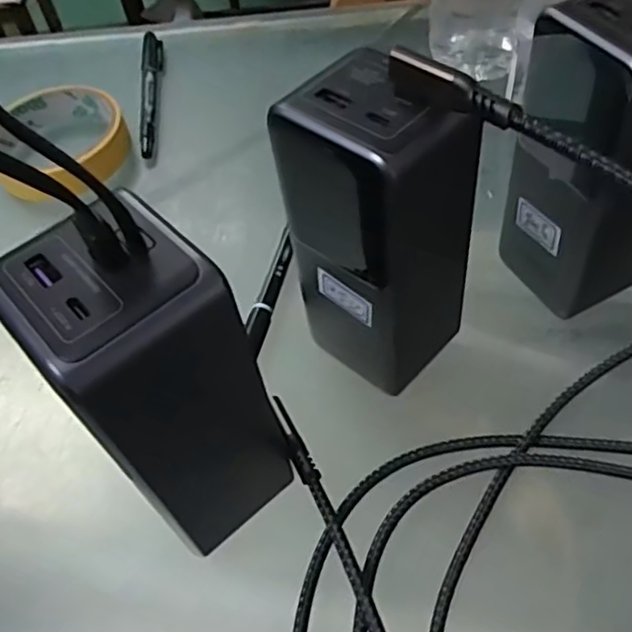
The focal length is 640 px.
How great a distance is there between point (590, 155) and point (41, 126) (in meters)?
0.37

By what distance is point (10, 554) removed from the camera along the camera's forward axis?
0.45 meters

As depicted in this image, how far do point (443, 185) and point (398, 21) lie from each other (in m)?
0.32

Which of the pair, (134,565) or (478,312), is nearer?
(478,312)

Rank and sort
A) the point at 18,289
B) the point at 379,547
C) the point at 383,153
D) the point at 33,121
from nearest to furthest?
the point at 18,289 → the point at 383,153 → the point at 379,547 → the point at 33,121

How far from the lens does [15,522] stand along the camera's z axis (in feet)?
1.44

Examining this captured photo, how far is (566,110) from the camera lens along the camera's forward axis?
10.02 inches

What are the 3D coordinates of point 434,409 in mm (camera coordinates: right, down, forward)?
(73, 58, 392)

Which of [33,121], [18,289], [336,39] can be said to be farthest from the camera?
[336,39]

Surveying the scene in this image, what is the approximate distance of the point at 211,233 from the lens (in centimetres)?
35.2

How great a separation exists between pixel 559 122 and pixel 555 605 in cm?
26.4

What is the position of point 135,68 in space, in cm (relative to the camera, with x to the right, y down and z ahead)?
(-12.4, -17.0, 45.2)

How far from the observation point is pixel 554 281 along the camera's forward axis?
0.928 ft

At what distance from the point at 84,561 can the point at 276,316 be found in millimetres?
285

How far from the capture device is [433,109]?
189mm

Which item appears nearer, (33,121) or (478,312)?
(478,312)

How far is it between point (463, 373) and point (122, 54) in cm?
32.5

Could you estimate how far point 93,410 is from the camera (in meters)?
0.16

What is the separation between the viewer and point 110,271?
0.531 ft

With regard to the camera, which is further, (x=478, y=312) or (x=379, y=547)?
(x=478, y=312)

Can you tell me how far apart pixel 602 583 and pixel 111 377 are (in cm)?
32.6

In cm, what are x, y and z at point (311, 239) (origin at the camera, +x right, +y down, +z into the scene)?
(-0.1, -2.8, 23.6)

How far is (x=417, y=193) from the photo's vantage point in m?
0.20
